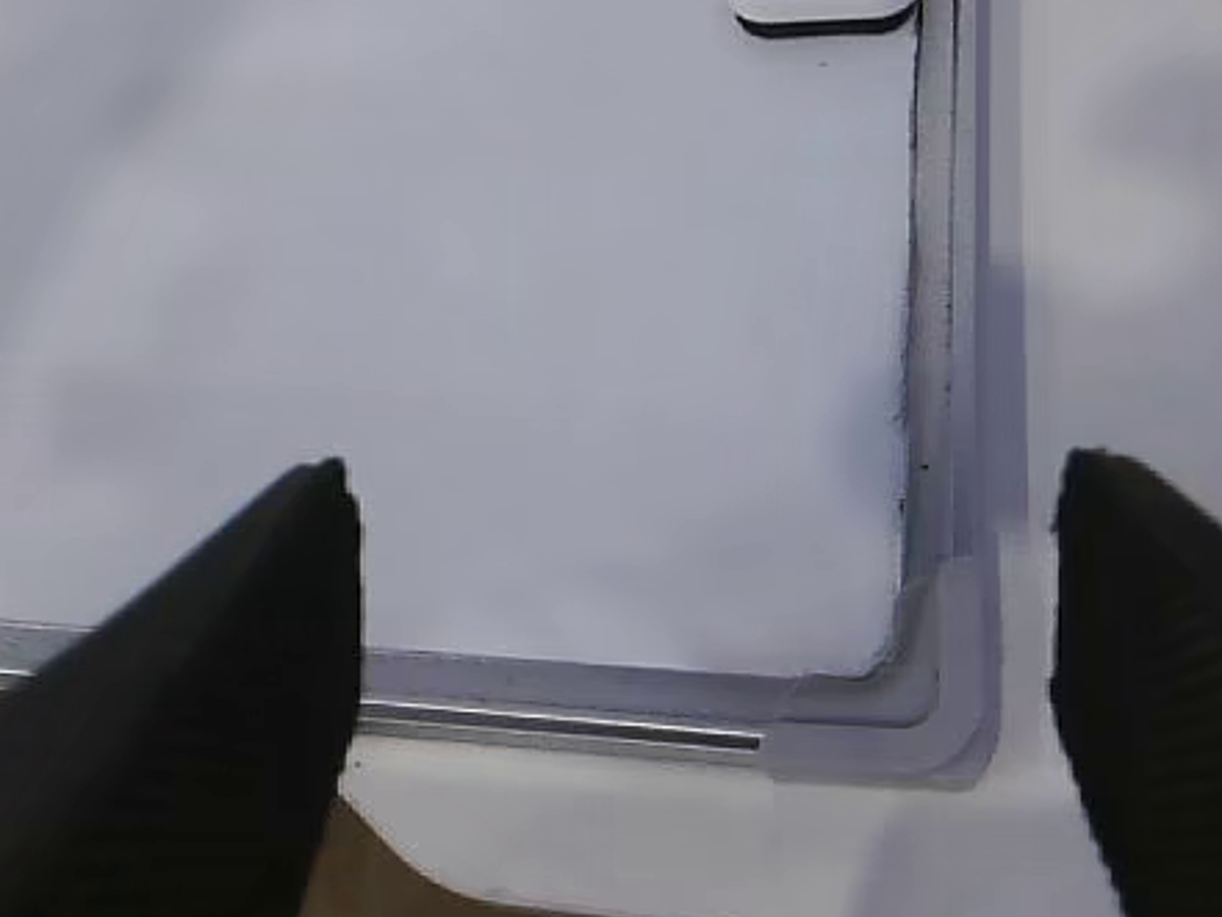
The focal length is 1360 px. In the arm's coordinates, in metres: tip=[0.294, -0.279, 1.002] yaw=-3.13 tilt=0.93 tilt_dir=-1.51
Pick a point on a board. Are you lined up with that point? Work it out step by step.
Board: pixel (597, 533)
Spot straight below the gripper: (752, 820)
Error right in the picture ≈ -0.036 m
Error up in the picture ≈ 0.066 m
Picture right, in the arm's axes = (cos(yaw), sin(yaw)) = (cos(-3.13), sin(-3.13)) = (-1.000, -0.012)
Picture up, in the arm's axes = (-sin(yaw), cos(yaw)) = (0.012, -1.000)
Move = error right * picture right + error up * picture up = -0.036 * (-1.000, -0.012) + 0.066 * (0.012, -1.000) = (0.037, -0.066) m
New position = tip + move = (0.294, -0.279) + (0.037, -0.066) = (0.331, -0.345) m
Length of the move = sqrt(0.037^2 + (-0.066)^2) = 0.076 m
Lined up (within 0.02 m)? 0.076 >= 0.02, so no
